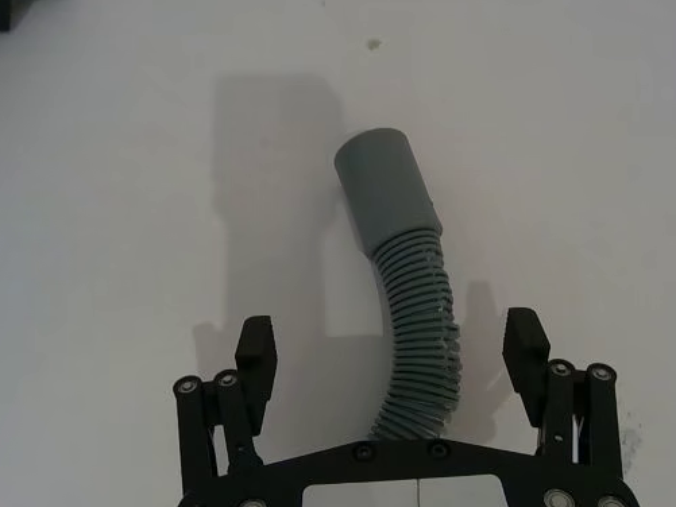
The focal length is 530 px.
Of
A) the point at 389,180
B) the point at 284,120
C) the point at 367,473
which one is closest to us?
the point at 367,473

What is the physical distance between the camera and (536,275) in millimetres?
176

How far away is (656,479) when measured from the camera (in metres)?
0.157

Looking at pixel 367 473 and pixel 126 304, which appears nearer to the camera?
pixel 367 473

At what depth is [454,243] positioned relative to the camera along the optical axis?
180 millimetres

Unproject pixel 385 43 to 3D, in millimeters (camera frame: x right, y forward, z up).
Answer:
(18, 202, 79)

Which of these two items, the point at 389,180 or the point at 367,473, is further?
the point at 389,180

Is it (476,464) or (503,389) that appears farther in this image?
(503,389)

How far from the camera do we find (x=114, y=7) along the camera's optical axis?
21.0 centimetres

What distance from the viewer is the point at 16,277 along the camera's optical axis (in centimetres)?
18.3

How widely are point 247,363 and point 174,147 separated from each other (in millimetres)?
85

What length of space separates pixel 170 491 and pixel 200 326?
5.1cm

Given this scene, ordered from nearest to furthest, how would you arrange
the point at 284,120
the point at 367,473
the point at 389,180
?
the point at 367,473, the point at 389,180, the point at 284,120

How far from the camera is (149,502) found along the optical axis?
16.4 cm

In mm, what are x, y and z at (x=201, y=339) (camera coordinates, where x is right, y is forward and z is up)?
(-44, 175, -28)

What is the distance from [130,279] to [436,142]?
0.116 m

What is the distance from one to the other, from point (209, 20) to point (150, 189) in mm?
70

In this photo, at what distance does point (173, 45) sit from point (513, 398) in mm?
176

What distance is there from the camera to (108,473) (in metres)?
0.166

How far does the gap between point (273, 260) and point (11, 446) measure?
0.326 feet

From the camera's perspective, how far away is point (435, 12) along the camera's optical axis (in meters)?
0.205

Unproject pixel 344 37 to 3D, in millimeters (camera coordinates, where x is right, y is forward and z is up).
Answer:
(3, 203, 82)

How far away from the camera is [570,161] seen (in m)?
0.188
